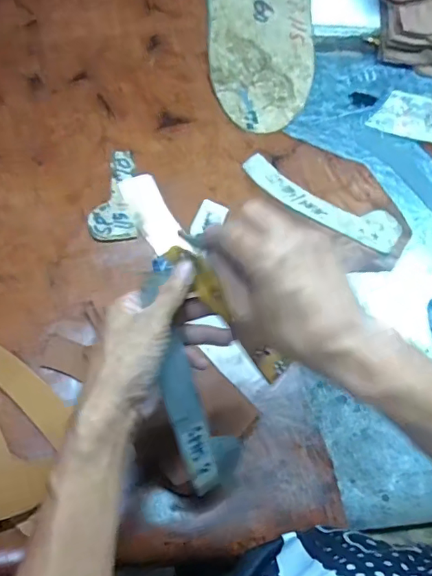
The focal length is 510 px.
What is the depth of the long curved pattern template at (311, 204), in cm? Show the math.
Edge pixels: (243, 164), (399, 240)
Real size: about 21.6 cm
Size in pixels = sqrt((399 - 243)^2 + (240 - 164)^2) = 174 px
Distance from the camera = focal length * real size / size in pixels = 510 * 21.6 / 174 = 63.3 cm
